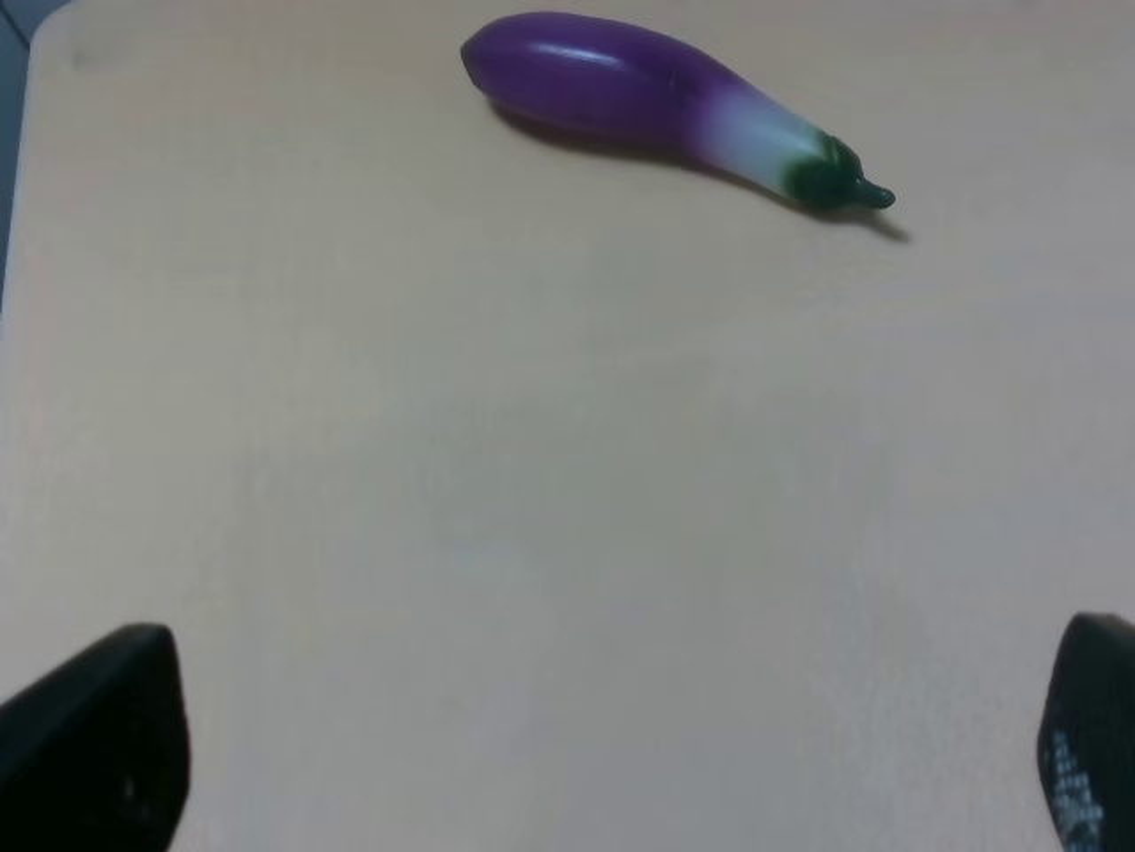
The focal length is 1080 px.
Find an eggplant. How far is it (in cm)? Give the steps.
Location: (612, 80)
Edges: (470, 37), (858, 159)
Apparent size = √((858 − 470)² + (159 − 37)²) = 407 px
Real size ≈ 18.4 cm
Distance = focal length × real size / apparent size = 1080 × 18.4 / 407 = 48.8 cm
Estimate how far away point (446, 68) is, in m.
0.557
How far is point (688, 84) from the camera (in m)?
0.465
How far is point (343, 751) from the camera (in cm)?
35.9
